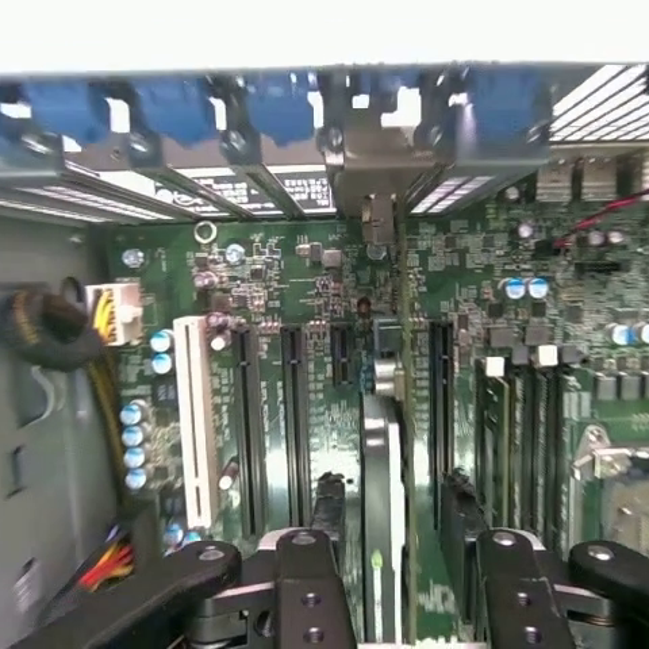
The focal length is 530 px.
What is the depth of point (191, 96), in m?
0.10
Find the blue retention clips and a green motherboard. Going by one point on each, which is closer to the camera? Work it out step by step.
Blue retention clips: pixel (279, 108), depth ~ 9.9 cm
Green motherboard: pixel (273, 338), depth ~ 22.3 cm
Depths: 9.9 < 22.3
Closer to the camera: blue retention clips
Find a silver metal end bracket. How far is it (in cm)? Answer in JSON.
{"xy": [371, 169], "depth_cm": 11.7}
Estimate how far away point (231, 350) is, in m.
0.22
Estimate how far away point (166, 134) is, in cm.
10.2
